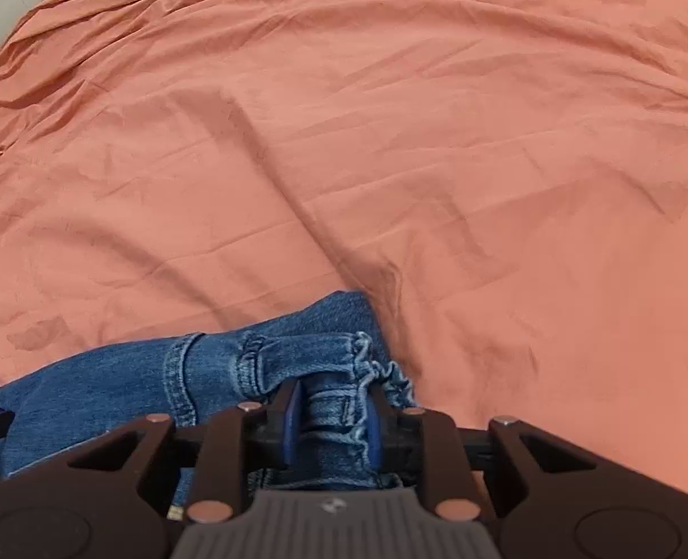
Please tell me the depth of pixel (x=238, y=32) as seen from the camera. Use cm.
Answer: The camera is 41.9 centimeters from pixel (x=238, y=32).
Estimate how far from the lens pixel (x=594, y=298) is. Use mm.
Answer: Roughly 166 millimeters.
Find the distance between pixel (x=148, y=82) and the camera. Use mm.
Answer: Close to 448 millimeters.
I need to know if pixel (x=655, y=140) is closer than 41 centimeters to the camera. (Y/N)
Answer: Y
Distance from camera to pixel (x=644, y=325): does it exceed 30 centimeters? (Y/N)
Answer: N
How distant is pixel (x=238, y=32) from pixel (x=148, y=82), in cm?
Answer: Close to 13.2 centimeters.
